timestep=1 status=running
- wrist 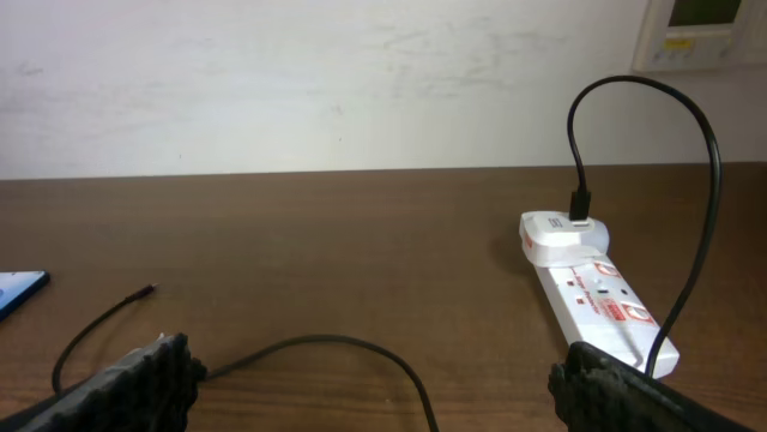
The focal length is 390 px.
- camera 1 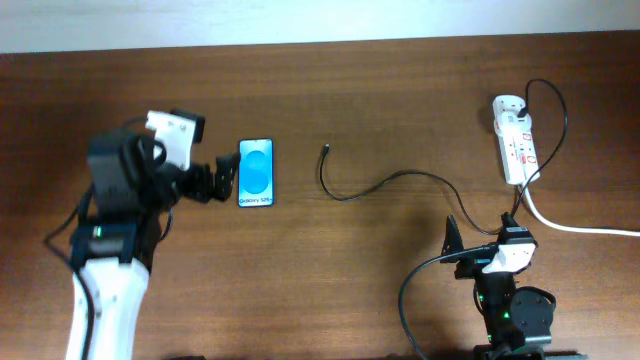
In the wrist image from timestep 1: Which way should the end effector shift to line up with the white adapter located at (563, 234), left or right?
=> right
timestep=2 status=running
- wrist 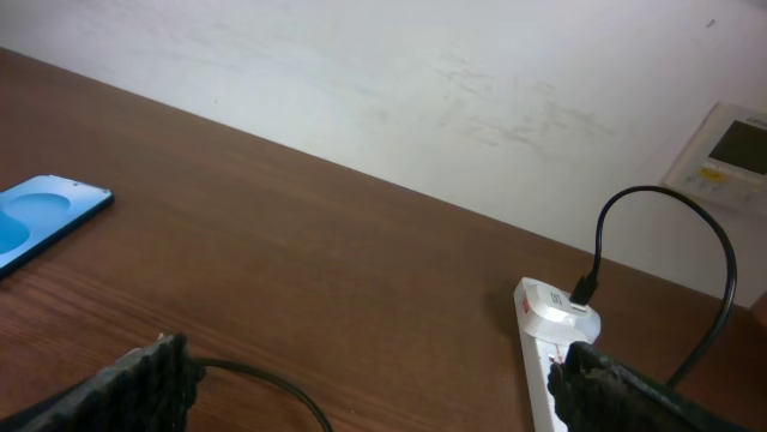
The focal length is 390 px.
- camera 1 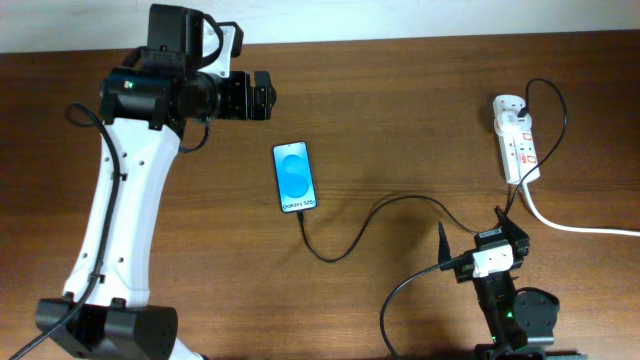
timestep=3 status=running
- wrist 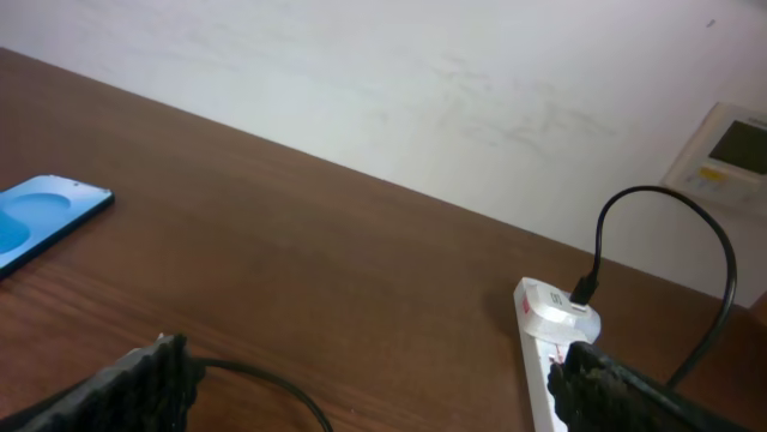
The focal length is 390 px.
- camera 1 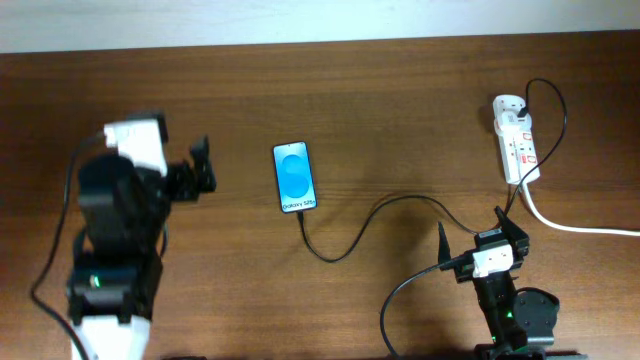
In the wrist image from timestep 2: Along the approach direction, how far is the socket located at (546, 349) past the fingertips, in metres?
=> 0.20
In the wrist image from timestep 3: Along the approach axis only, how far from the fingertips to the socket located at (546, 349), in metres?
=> 0.20
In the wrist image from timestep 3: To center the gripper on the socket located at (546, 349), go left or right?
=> right
